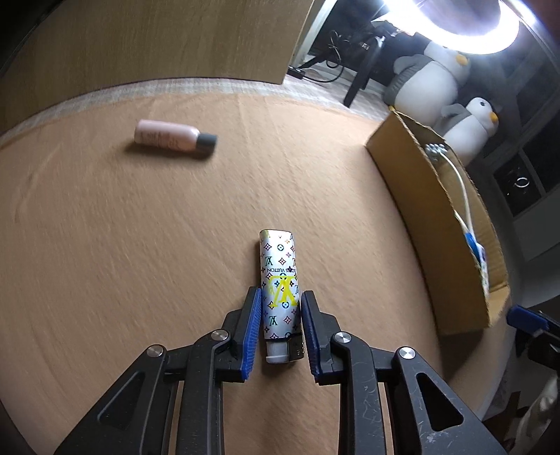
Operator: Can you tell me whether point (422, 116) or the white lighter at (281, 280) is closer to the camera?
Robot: The white lighter at (281, 280)
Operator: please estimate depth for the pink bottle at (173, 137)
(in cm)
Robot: 13.9cm
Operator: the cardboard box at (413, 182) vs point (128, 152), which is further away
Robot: The cardboard box at (413, 182)
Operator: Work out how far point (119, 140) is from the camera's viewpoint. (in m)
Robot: 0.137m
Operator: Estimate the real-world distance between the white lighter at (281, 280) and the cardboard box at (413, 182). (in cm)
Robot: 17.6cm
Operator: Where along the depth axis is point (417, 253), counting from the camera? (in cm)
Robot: 20.1cm
